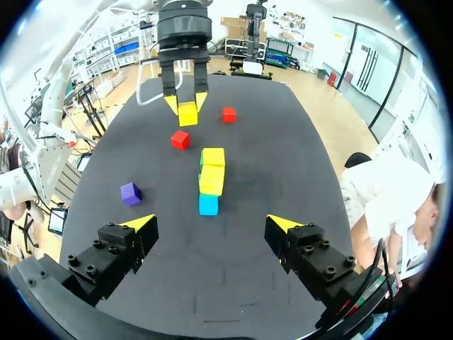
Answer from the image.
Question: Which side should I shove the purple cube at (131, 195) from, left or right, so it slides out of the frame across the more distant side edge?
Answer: left

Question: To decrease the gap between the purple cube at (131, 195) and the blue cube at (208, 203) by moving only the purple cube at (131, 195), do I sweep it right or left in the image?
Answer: right

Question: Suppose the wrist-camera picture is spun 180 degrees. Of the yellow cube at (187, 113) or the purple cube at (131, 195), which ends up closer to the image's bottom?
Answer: the yellow cube

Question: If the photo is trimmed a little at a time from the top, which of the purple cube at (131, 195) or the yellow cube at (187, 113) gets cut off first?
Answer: the yellow cube

